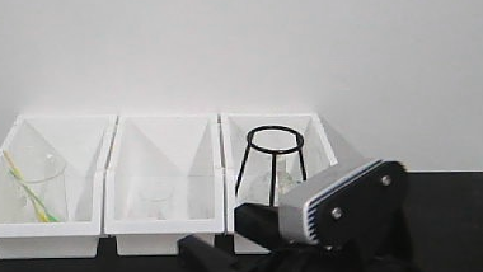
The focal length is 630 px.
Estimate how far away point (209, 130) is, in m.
0.98
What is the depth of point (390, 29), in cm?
94.4
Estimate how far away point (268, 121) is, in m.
0.98
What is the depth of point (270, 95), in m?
0.98
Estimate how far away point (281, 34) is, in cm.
93.9
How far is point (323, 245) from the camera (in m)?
0.32
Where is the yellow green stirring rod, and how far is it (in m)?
(45, 215), 0.901 m
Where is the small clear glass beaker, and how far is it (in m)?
(155, 209), 0.922 m
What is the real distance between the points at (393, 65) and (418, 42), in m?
0.05
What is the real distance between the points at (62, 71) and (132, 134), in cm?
14.4
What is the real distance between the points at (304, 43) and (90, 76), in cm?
32.9
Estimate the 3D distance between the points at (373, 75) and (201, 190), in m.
0.32
